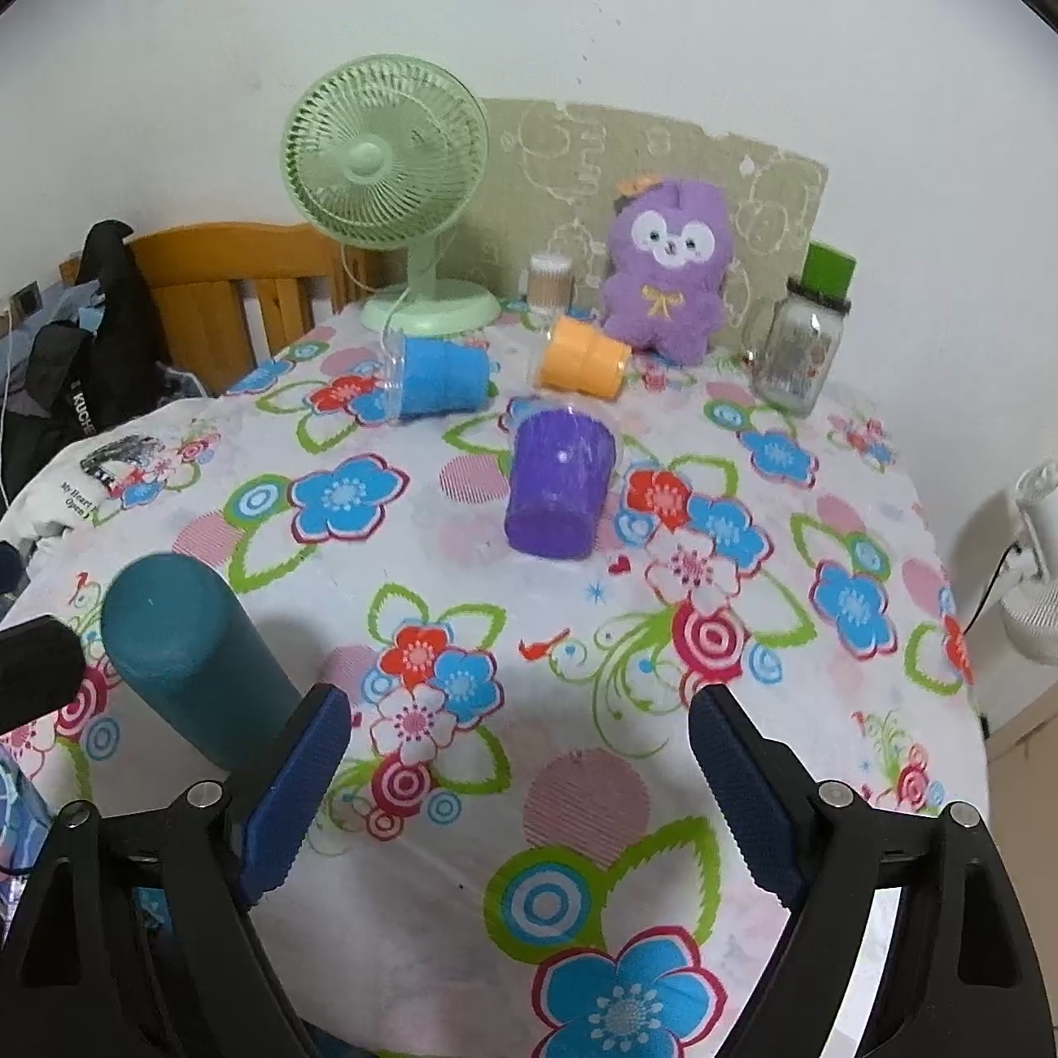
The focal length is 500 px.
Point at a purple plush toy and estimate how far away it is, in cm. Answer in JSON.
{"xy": [669, 240], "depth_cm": 44.1}
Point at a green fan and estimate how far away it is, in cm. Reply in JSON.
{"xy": [384, 145], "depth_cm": 32.5}
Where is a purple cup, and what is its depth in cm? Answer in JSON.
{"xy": [565, 453], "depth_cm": 28.7}
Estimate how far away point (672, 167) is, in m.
0.434
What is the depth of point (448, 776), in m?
0.216
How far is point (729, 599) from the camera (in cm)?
29.5
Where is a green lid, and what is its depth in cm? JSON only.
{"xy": [828, 269], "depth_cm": 35.5}
